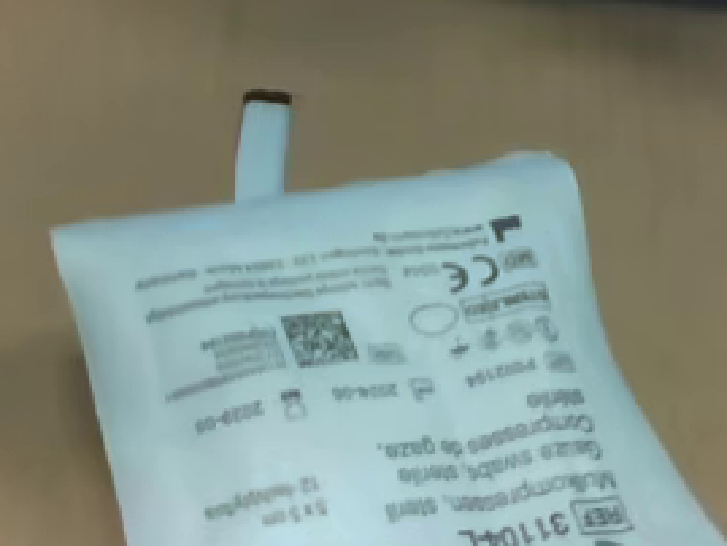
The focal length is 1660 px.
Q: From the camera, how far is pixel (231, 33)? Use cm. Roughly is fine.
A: Maybe 28 cm.
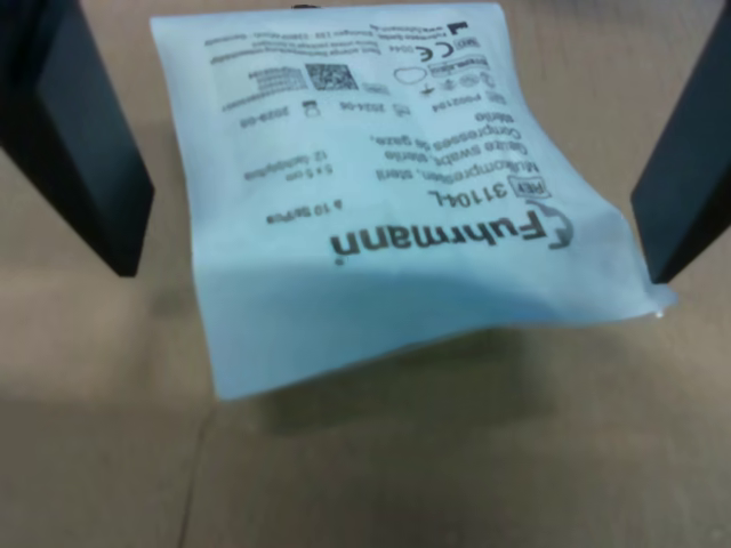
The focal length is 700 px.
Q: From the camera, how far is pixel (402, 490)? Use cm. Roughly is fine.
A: Maybe 12 cm.
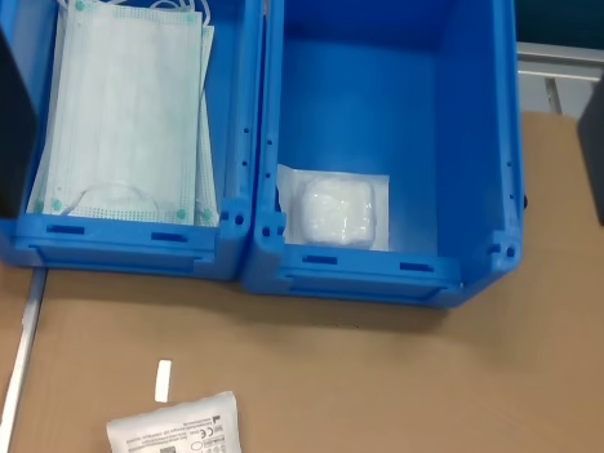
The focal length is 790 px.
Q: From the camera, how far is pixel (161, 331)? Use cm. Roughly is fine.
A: Maybe 50 cm.
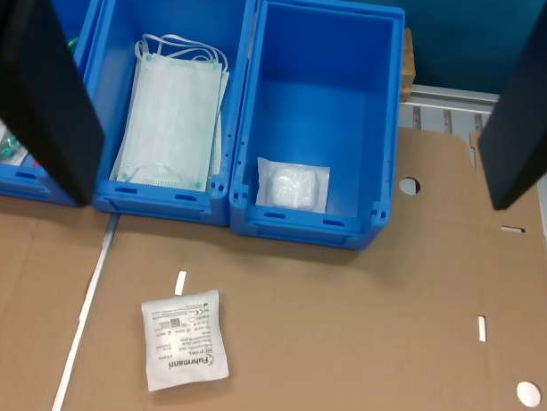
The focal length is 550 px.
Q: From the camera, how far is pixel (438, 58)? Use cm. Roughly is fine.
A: Maybe 81 cm.
